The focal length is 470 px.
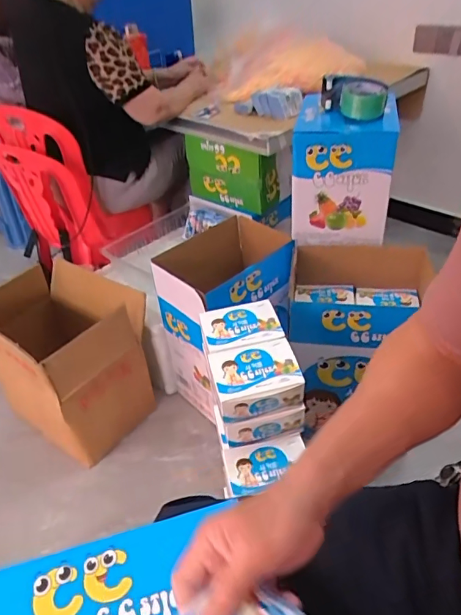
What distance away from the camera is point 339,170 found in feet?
3.328

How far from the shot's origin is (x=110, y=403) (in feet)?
3.886

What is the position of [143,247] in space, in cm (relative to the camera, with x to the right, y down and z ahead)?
(-27.7, -19.1, 150.4)

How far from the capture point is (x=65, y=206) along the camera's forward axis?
136.2cm

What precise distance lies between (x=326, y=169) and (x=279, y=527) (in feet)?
2.679

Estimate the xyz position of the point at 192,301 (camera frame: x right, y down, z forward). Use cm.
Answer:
(-8.1, -1.4, 100.9)

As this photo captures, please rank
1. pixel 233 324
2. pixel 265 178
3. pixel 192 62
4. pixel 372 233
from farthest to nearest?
pixel 192 62
pixel 265 178
pixel 372 233
pixel 233 324

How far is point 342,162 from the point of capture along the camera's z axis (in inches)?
39.51

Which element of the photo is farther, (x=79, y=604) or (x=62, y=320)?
(x=62, y=320)

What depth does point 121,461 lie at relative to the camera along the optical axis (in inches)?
48.27

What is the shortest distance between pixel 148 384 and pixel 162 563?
0.807 meters

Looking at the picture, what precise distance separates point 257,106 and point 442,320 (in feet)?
3.623

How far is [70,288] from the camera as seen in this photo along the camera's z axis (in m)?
1.157

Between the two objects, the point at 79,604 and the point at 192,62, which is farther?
the point at 192,62

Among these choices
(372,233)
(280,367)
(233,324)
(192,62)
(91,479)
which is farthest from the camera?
(192,62)

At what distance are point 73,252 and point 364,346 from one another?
3.209 feet

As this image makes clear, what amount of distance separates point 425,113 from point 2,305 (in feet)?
5.304

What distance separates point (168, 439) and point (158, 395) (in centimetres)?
13.5

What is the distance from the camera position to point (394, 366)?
428mm

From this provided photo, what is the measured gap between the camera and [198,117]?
1455mm

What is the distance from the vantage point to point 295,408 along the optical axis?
0.799 m

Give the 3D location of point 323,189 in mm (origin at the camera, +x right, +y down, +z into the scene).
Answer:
(204, -259, 1035)
